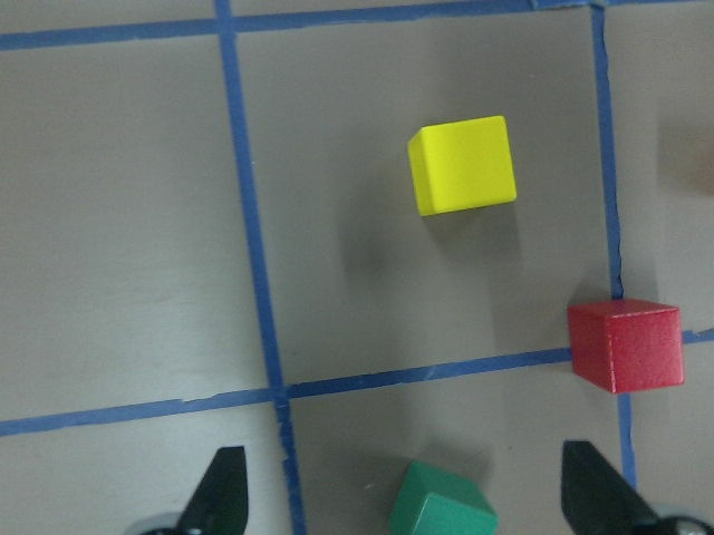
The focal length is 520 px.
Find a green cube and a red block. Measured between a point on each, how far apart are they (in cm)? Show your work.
Green cube: pixel (440, 502), depth ≈ 30.8 cm
Red block: pixel (626, 342), depth ≈ 31.6 cm
Offset in the image plane ≈ 14.8 cm
Depth offset = 31.6 - 30.8 = 0.8 cm
Total distance = sqrt(offset in the image plane^2 + depth offset^2) = sqrt(14.8^2 + 0.8^2) = 14.8 cm
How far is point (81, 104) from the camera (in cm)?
32.1
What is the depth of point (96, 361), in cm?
33.4
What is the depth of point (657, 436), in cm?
37.5
